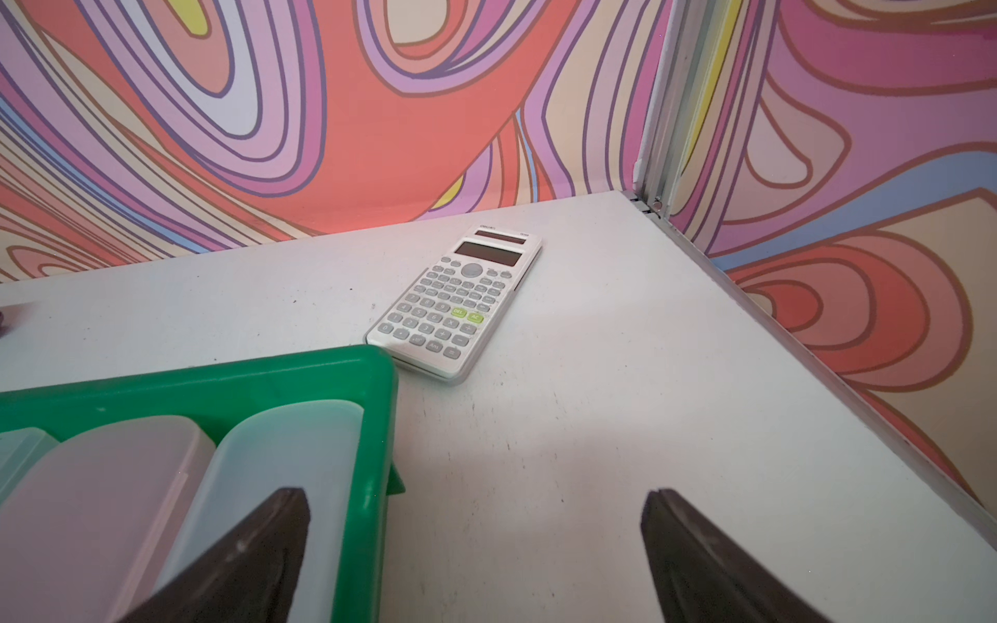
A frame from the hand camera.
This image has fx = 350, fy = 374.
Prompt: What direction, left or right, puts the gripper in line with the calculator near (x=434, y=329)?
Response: left

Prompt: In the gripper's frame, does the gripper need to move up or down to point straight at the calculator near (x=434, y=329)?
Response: down

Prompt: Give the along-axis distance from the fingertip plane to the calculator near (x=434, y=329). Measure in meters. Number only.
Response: 0.159

